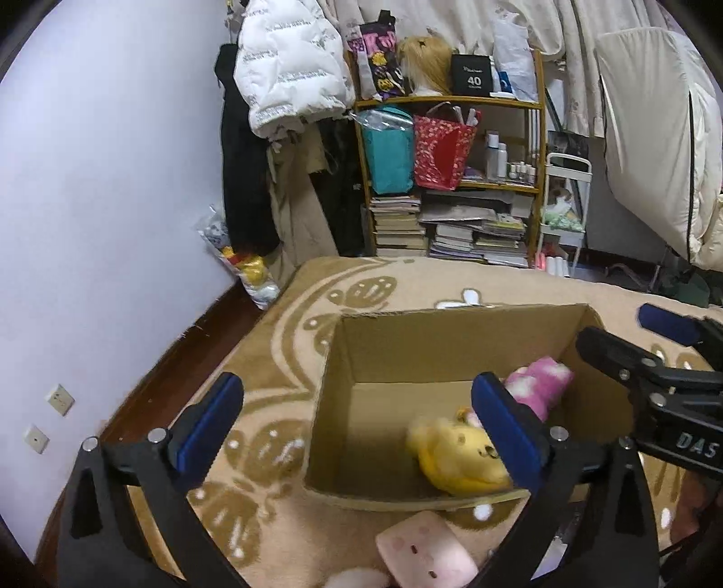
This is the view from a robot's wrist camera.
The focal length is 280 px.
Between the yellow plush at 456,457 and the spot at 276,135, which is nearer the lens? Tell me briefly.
The yellow plush at 456,457, it seems.
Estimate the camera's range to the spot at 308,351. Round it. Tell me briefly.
The depth is 38 centimeters.
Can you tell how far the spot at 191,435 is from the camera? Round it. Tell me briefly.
Approximately 7 centimeters.
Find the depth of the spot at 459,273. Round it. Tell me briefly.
The spot at 459,273 sits about 47 centimeters away.
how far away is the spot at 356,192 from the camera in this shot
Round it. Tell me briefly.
111 centimeters, roughly.
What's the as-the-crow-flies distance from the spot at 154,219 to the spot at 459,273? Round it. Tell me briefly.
The distance is about 100 centimeters.
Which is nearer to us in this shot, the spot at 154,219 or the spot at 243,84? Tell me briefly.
Going with the spot at 243,84.
